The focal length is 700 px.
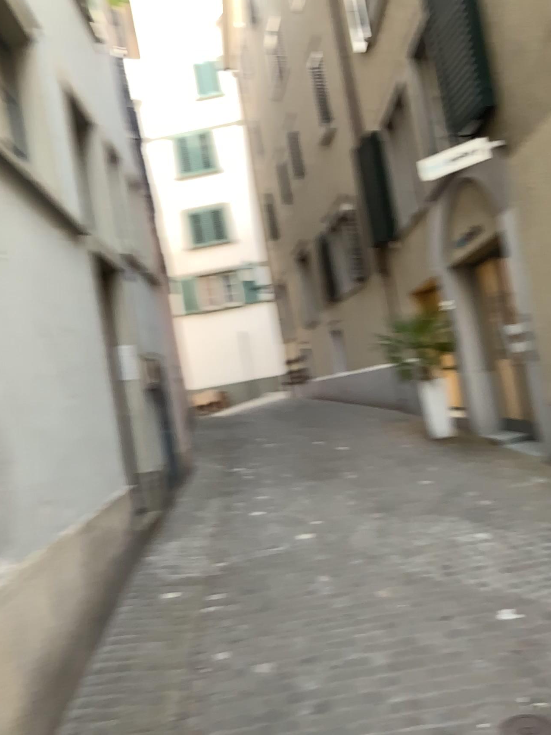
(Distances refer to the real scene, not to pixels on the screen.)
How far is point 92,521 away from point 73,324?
1233 mm

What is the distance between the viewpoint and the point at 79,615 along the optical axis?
335 centimetres

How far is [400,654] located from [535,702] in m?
0.64

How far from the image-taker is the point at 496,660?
2.81 meters

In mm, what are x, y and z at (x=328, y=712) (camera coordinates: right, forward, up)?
(204, 2637, -1316)

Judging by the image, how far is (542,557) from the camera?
3853 millimetres

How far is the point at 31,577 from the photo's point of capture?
2733mm

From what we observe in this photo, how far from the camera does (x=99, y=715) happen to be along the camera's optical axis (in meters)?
2.82

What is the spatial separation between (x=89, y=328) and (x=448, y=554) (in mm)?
2840

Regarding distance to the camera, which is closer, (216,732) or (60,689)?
(216,732)

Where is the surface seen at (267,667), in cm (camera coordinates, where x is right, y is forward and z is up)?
(-4, 308, -133)

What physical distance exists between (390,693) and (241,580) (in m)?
1.68

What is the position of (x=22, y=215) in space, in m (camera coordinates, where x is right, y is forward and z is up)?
(-1.28, 3.52, 0.77)

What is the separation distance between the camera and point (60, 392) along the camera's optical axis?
3.76 metres

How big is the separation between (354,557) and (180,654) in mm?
1394

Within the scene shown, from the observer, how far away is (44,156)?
488 centimetres

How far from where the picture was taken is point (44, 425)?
3.36m

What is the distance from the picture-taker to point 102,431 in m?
4.75

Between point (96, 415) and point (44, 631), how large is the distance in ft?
6.49
